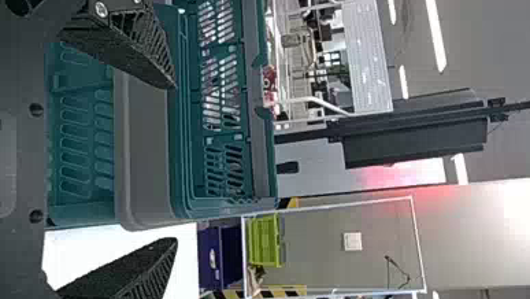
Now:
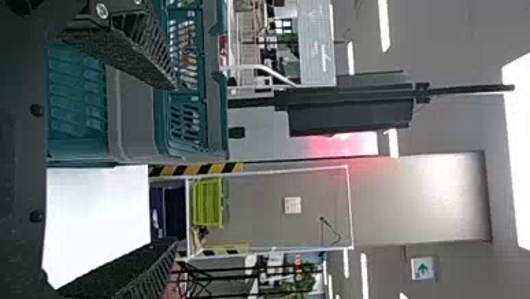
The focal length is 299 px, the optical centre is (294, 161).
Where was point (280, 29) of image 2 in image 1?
[328, 62]
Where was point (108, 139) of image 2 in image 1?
[115, 203]
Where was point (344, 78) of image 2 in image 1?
[402, 103]
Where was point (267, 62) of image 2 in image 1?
[318, 94]
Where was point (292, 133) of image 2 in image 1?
[348, 165]
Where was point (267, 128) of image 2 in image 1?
[321, 161]
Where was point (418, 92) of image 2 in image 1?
[491, 110]
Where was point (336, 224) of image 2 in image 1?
[403, 263]
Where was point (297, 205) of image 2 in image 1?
[358, 241]
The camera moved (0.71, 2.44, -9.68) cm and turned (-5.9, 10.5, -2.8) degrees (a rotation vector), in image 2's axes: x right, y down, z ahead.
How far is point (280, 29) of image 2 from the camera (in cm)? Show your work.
Same point in image 1: (328, 62)
Lens distortion: small
Corrected for the turn = (328, 62) rotated by (5.9, -10.5, 2.8) degrees = (279, 28)
Parallax in x = 279 - 280 = -1 px, too small to triangulate
Depth ≈ 871.9 cm
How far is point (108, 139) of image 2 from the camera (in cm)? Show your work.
Same point in image 1: (115, 203)
Lens distortion: small
Corrected for the turn = (115, 203) rotated by (5.9, -10.5, 2.8) degrees = (31, 164)
Parallax in x = 31 - 108 = -77 px
Pixels from centre = 31 - 294 = -263 px
Depth = (focal length × move right - pixels from centre × move ahead) / parallax = (299 × 0.71 - (-263) × (-9.68)) / (-77) = (212.29 - 2545.84) / (-77) = -2333.55 / (-77) = 30.3 cm
